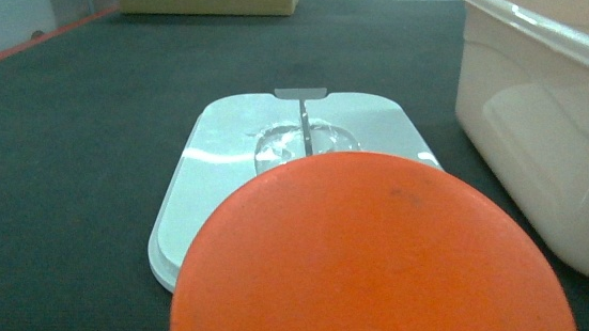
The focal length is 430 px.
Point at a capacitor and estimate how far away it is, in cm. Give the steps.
Position in the image: (378, 299)
Endpoints: (173, 294), (563, 294)
Size in the image = 563 − 173 = 390 px
Actual size ≈ 6.2 cm
Distance from the camera = focal length × actual size ÷ size in the image = 430 × 6.2 ÷ 390 = 6.8 cm
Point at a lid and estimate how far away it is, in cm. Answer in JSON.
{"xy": [229, 154], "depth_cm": 40.0}
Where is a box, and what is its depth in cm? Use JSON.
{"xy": [548, 105], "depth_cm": 27.0}
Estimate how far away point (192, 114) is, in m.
0.537
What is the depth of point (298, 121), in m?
0.467
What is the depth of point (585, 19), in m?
0.441
